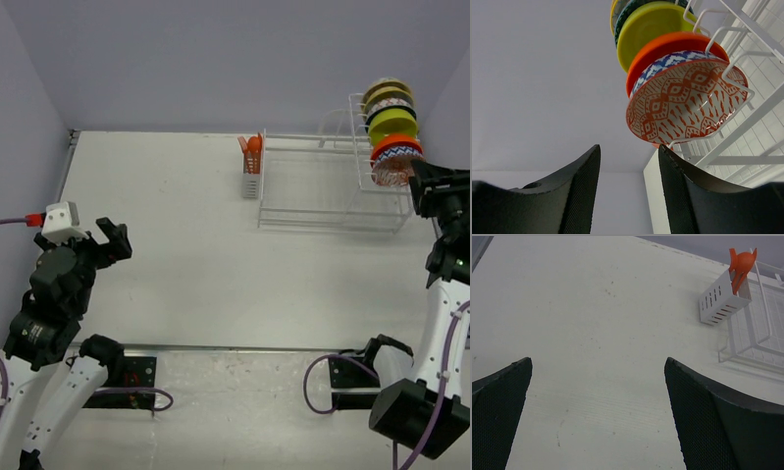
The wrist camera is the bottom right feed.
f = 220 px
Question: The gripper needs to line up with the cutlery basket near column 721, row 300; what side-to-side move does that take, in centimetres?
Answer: Right 26.5 centimetres.

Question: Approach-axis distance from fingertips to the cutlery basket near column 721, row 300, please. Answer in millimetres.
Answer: 304 millimetres.

